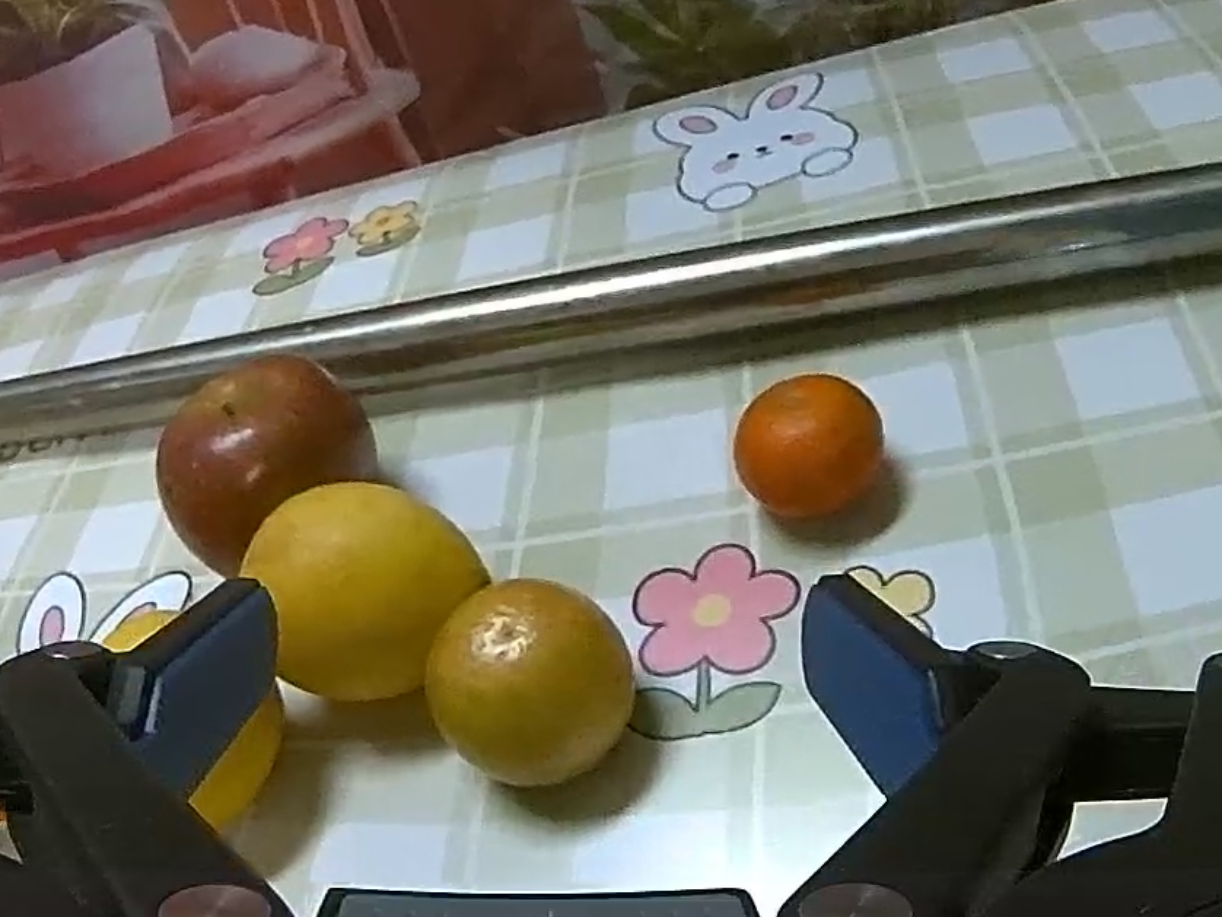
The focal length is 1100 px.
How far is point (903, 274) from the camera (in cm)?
29.9
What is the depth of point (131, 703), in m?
0.100
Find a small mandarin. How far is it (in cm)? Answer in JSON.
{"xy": [805, 442], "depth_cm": 25.7}
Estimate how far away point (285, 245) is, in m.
0.486
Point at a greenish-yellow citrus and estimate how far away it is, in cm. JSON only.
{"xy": [531, 683], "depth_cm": 22.1}
